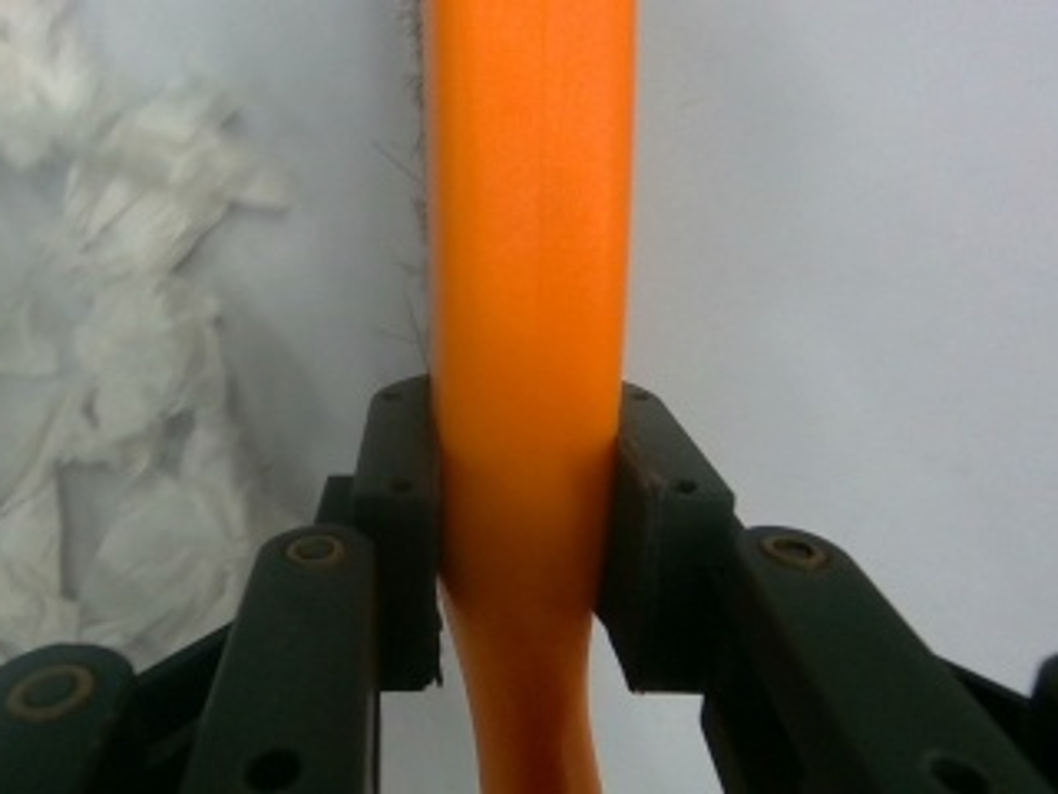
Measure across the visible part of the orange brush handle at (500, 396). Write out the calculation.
True span ≈ 2.2 cm
Edge pixels: (434, 396), (616, 396)
Span in the image = 616 − 434 = 182 px
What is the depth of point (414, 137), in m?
0.159
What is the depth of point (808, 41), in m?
0.167
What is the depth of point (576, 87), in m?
0.075
